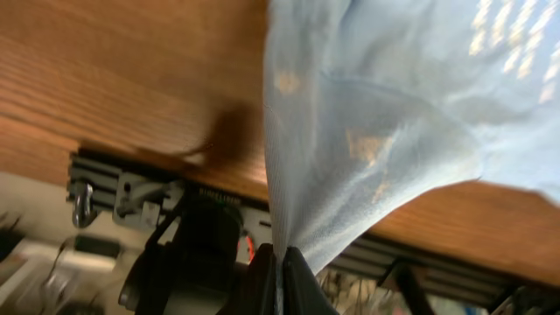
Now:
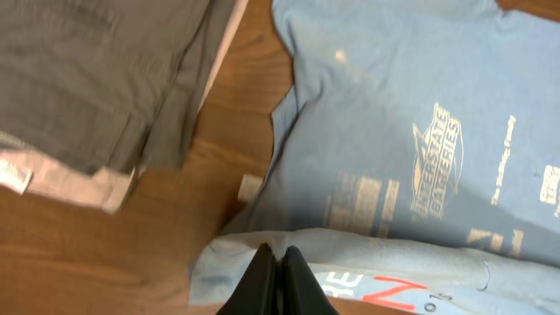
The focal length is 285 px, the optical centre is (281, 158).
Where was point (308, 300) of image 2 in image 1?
on the gripper
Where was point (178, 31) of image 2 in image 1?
out of view
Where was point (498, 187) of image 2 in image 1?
out of view
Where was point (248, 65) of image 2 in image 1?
out of view
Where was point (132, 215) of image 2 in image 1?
out of view
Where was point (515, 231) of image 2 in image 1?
out of view
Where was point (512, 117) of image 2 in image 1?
out of view
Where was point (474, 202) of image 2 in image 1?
out of view
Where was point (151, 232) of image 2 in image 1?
out of view
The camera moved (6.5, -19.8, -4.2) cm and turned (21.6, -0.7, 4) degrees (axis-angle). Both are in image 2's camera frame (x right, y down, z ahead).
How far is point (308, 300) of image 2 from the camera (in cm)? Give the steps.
In image 1: it moves with the camera, so can't triangulate
Depth by eye ~ 5.9 cm
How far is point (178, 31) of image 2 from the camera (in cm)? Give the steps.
In image 1: out of view, so can't triangulate
Depth by eye ~ 22.5 cm
